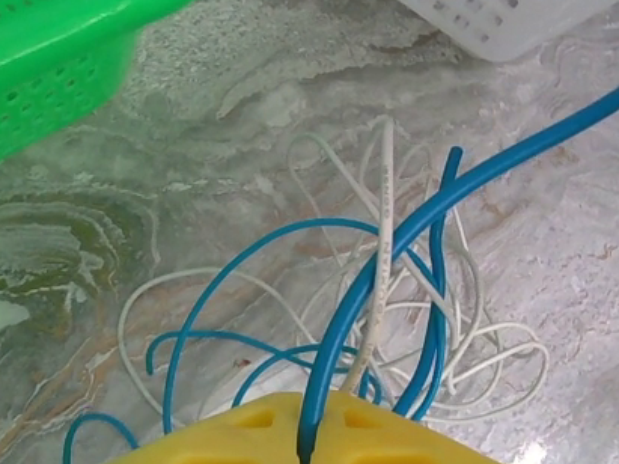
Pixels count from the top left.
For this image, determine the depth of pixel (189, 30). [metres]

0.241m

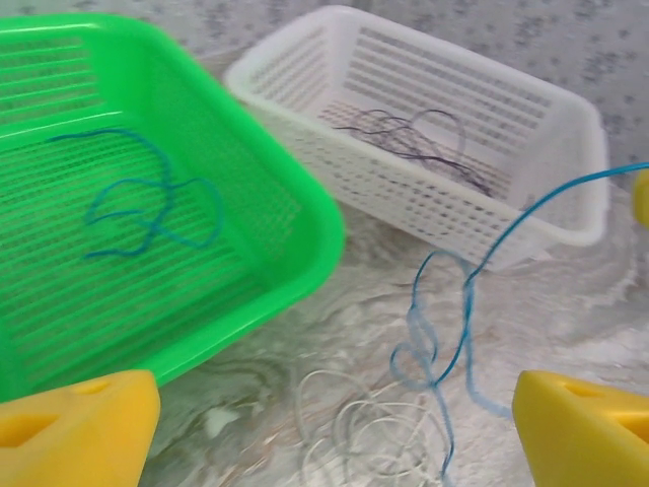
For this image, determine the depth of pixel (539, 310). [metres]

0.385m

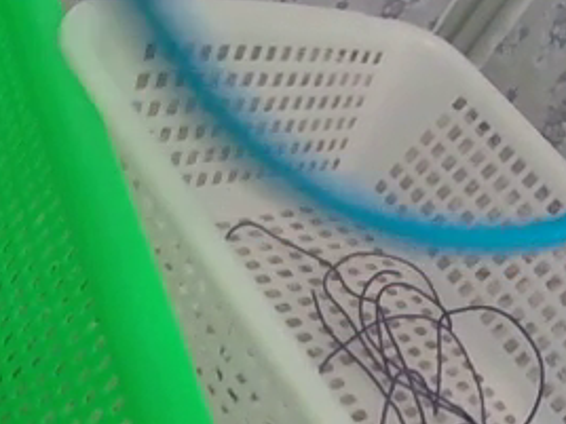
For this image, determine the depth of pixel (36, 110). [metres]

0.304m

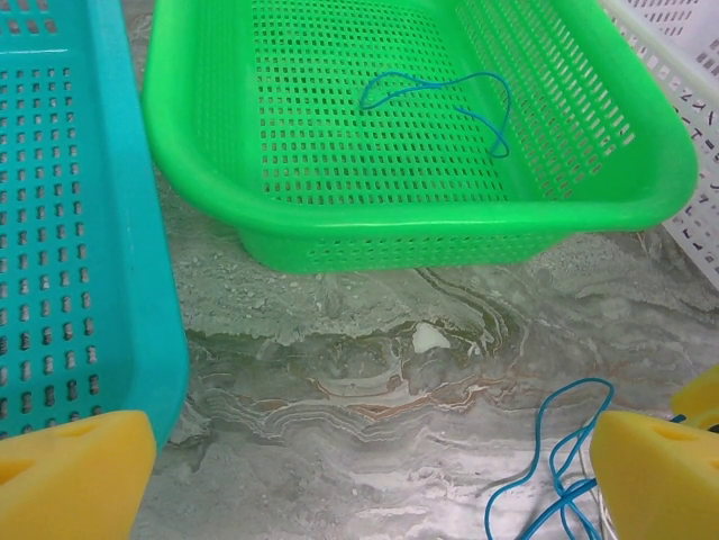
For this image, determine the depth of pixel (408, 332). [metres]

0.250m

